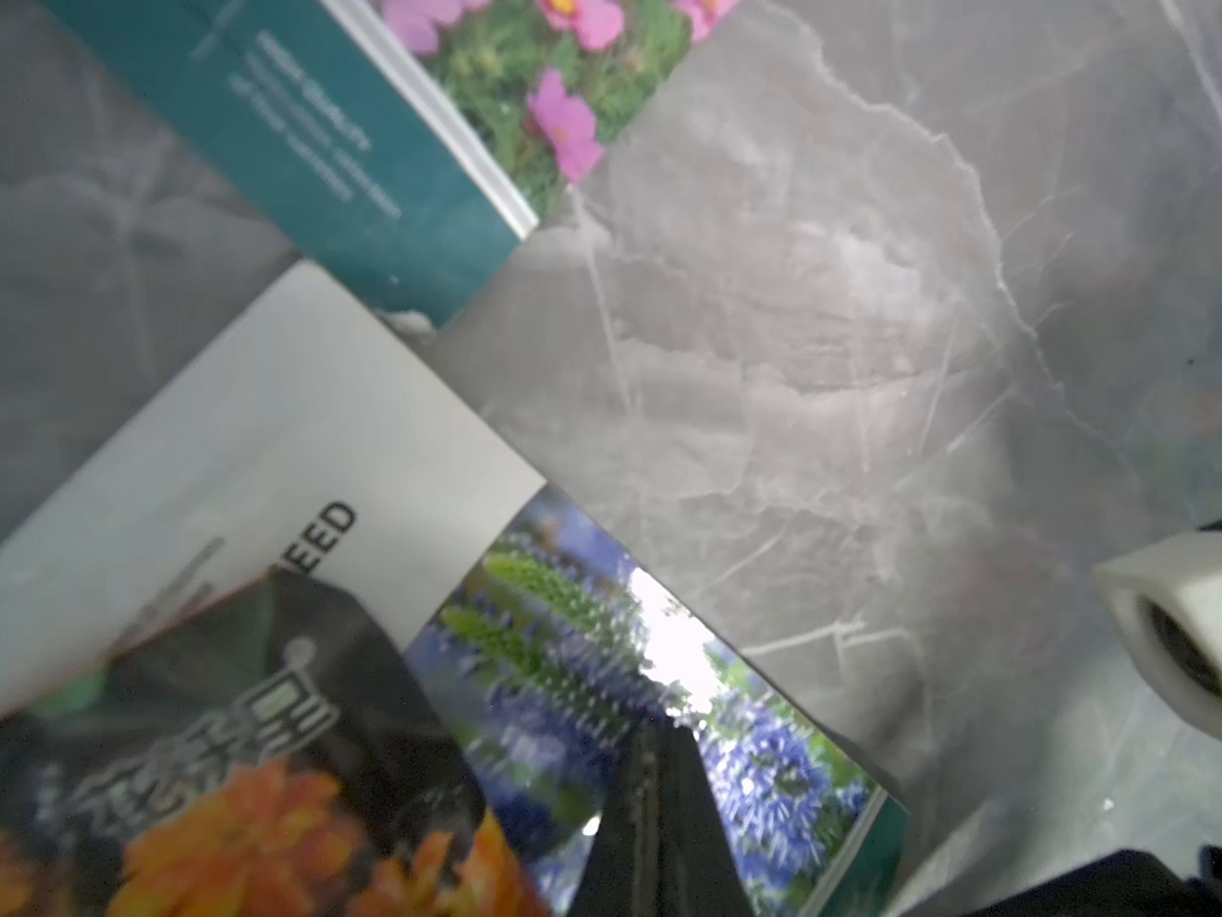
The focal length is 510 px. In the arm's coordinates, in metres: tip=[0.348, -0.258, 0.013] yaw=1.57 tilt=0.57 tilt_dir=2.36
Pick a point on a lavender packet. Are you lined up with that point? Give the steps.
Lavender packet: at (564, 674)
Spot straight below the gripper: (667, 748)
Gap right in the picture ≈ -0.020 m
Gap up in the picture ≈ 0.020 m
Picture right, in the arm's axes = (cos(yaw), sin(yaw)) = (cos(1.57), sin(1.57)) = (0.001, 1.000)
Picture up, in the arm's axes = (-sin(yaw), cos(yaw)) = (-1.000, 0.001)
Move = gap right × picture right + gap up × picture up = -0.020 × (0.001, 1.000) + 0.020 × (-1.000, 0.001) = (-0.020, -0.020) m
Goal = tip + move = (0.348, -0.258) + (-0.020, -0.020) = (0.328, -0.278) m
Distance to move = √((-0.020)² + (-0.020)²) = 0.028 m
Lined up (within 0.02 m)? 0.028 ≥ 0.02, so no
